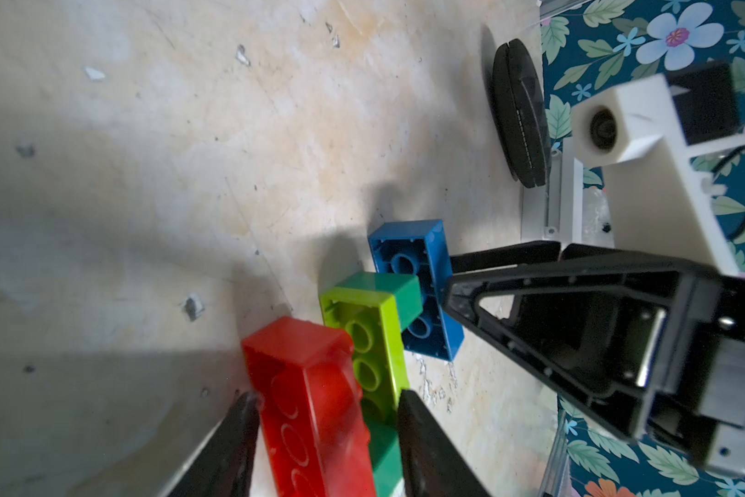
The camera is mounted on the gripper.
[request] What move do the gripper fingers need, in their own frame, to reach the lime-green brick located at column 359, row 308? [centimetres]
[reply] right: 1 cm, up: 1 cm, forward: 3 cm
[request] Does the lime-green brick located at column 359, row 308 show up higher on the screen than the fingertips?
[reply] yes
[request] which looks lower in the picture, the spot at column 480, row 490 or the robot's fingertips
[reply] the spot at column 480, row 490
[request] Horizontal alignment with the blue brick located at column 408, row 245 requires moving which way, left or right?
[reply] right
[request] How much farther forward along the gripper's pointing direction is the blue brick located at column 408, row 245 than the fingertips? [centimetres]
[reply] 7 cm
